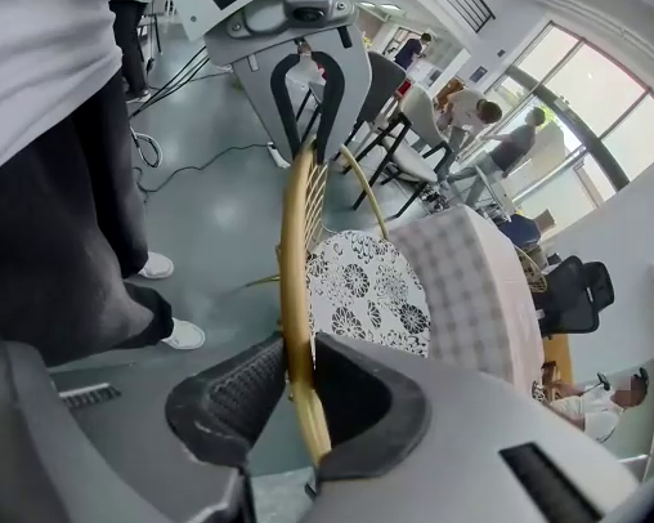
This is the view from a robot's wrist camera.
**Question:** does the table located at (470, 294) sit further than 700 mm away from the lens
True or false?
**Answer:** False

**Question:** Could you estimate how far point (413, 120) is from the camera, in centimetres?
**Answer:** Approx. 103.3 cm

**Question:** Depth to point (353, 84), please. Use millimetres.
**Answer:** Approx. 108 mm

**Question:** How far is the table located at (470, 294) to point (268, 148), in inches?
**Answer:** Approx. 51.9 in

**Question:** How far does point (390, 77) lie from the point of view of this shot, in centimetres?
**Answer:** Approx. 75.5 cm

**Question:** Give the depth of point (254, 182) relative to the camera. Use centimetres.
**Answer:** Approx. 98.1 cm

